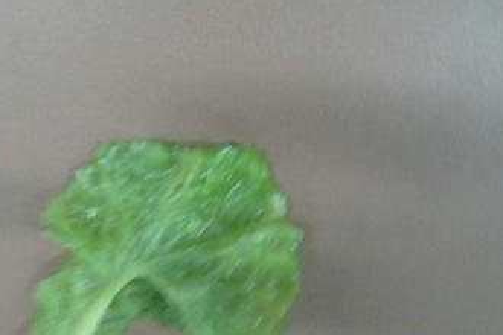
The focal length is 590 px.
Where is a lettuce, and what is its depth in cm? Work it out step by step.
Position in the image: (177, 236)
Opposite edges: (35, 293), (288, 221)
Size in pixels = √((288 − 35)² + (293 − 221)²) = 263 px
True size ≈ 13.9 cm
Distance = focal length × true size ÷ size in pixels = 590 × 13.9 ÷ 263 = 31.2 cm
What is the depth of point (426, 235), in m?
0.32
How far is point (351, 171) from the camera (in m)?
0.31
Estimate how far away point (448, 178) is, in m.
0.31
